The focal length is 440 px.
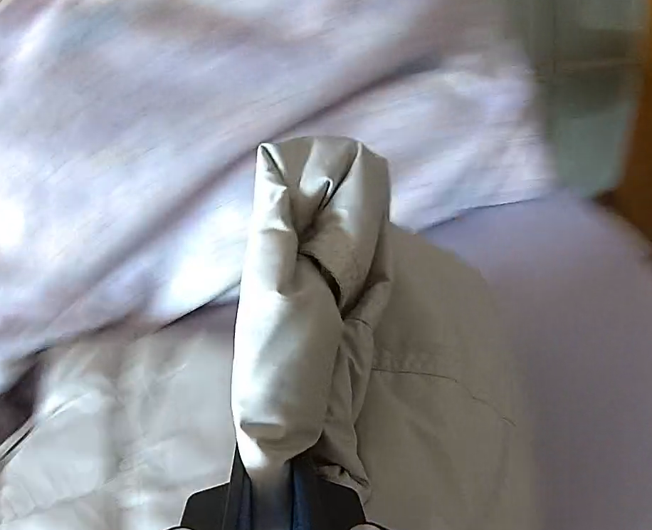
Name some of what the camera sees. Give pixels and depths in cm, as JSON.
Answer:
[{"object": "lilac sheet", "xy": [629, 379], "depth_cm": 22.2}]

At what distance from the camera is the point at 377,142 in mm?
300

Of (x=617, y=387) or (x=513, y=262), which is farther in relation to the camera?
(x=513, y=262)

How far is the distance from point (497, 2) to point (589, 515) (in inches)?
15.77

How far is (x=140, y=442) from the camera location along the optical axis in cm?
25.7

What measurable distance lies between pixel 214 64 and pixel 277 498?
0.25m

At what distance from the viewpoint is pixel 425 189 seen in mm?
314

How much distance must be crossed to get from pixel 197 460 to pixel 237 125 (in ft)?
0.70

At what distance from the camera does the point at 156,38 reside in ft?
0.79

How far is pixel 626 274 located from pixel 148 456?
1.238 ft

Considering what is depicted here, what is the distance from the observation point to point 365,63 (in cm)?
28.1

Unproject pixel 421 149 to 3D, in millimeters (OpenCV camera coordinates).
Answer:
(70, -85, 305)

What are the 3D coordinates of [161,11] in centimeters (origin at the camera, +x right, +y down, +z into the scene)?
(-10.0, -17.4, 24.1)

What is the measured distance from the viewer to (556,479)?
194 mm

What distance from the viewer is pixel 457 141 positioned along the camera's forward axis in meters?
0.31

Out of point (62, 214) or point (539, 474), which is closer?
point (539, 474)

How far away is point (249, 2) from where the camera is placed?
0.840ft

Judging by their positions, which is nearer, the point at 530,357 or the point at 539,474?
the point at 539,474
